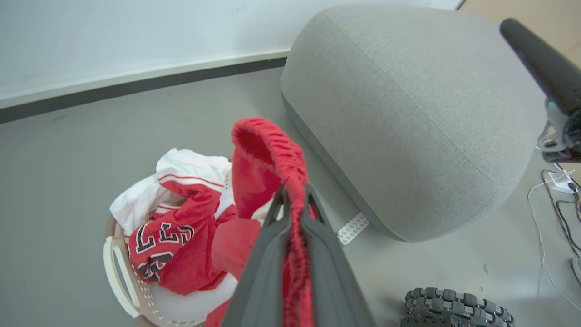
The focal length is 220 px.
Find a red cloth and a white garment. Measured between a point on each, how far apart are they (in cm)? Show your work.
Red cloth: at (174, 237), depth ≈ 34.4 cm
White garment: at (184, 167), depth ≈ 35.0 cm
Gap across the image ≈ 11.1 cm
Depth gap = 35.0 - 34.4 = 0.6 cm
Total distance = sqrt(gap across the image^2 + depth gap^2) = sqrt(11.1^2 + 0.6^2) = 11.1 cm
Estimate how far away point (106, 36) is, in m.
0.468
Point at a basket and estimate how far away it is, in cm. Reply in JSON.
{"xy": [136, 301], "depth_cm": 28.3}
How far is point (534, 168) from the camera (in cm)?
105.2
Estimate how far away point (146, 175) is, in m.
0.512
